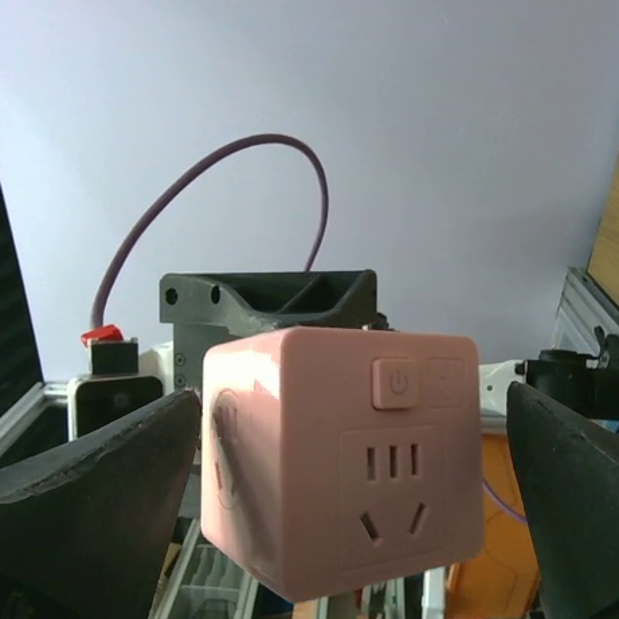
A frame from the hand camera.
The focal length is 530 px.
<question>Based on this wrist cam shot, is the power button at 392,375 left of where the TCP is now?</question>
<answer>no</answer>
